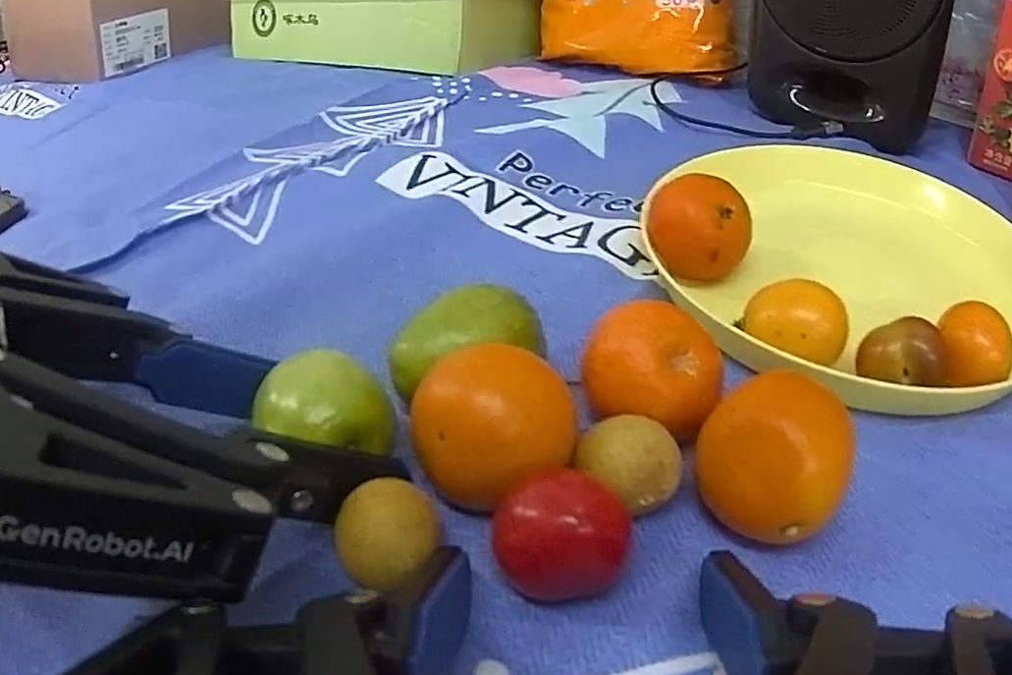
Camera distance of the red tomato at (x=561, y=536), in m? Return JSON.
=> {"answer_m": 0.153}
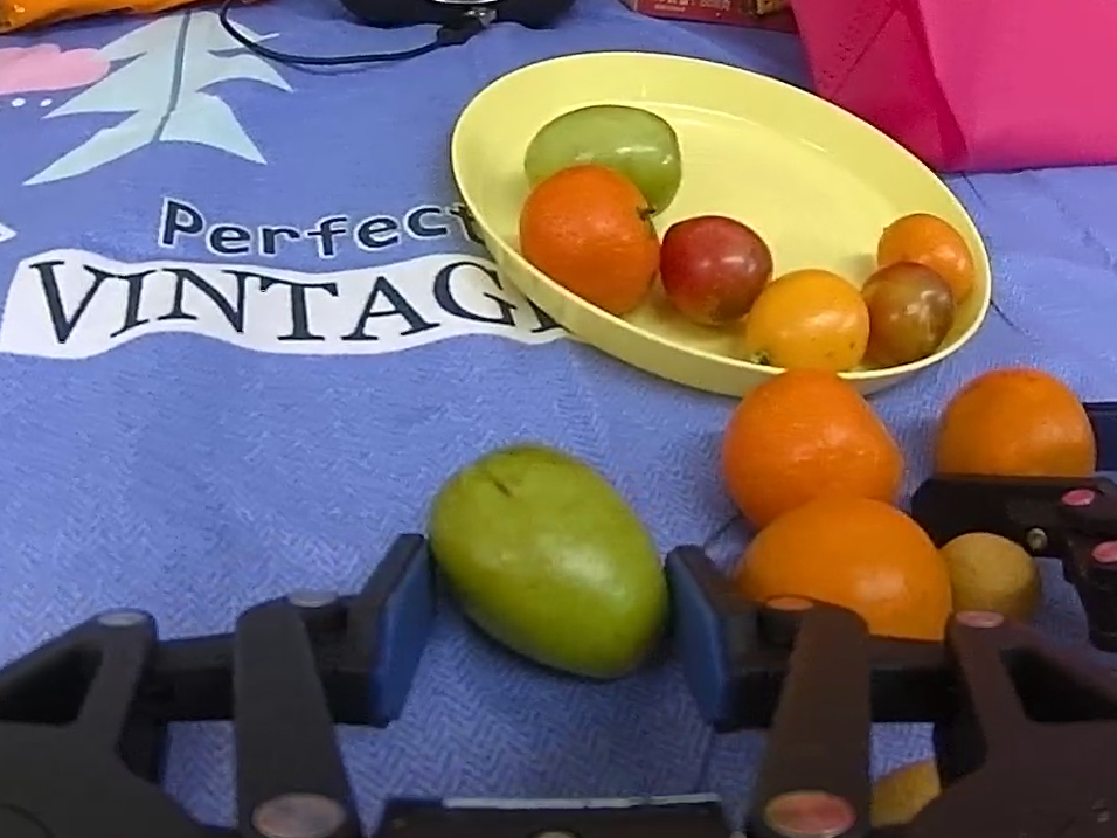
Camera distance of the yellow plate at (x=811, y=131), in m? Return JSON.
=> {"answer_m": 0.340}
